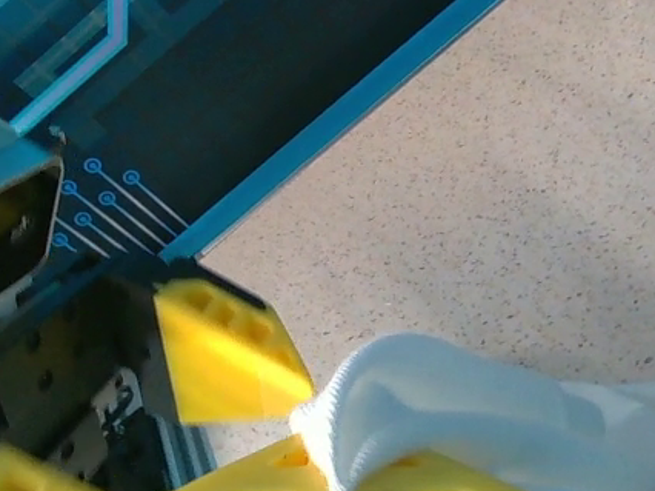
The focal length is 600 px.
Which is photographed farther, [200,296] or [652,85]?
[652,85]

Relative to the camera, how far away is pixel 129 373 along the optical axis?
229 mm

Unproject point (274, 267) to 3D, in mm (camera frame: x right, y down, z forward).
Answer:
(-52, 21, 595)

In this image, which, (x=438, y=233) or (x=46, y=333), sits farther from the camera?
(x=438, y=233)

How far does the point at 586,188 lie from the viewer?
0.456m

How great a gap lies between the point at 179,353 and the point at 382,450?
141 millimetres

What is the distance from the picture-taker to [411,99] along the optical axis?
2.073 feet

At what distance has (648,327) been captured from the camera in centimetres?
37.5

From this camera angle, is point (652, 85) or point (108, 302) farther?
point (652, 85)

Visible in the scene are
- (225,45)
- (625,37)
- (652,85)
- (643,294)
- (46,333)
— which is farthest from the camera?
(225,45)

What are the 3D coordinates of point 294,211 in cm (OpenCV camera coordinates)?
(-3.4, -3.5, 62.8)

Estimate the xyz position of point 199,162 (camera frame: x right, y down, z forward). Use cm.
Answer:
(-14.8, -9.6, 69.6)

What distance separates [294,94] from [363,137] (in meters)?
0.114

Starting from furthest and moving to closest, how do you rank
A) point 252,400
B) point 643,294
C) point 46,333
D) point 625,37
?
point 625,37 > point 643,294 > point 252,400 > point 46,333

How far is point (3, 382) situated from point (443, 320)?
33.9 cm

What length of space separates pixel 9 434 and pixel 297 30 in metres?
0.565

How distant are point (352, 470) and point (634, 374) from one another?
347mm

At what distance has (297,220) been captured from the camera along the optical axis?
61.7cm

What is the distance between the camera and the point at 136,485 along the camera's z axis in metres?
0.484

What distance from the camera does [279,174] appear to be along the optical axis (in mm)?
699

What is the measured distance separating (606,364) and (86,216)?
54.8 cm

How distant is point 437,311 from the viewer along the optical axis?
18.32 inches

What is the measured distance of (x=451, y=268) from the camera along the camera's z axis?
0.481 m
